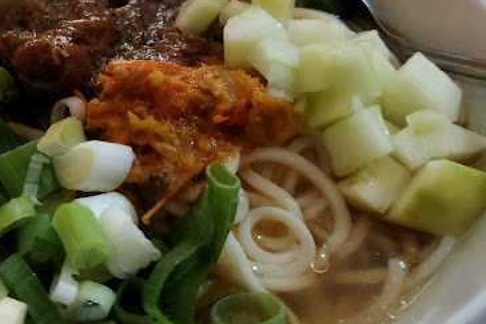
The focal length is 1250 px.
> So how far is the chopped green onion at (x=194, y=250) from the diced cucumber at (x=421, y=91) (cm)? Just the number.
6.8
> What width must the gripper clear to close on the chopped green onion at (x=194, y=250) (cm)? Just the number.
1.0
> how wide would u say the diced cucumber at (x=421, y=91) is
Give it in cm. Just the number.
1.8
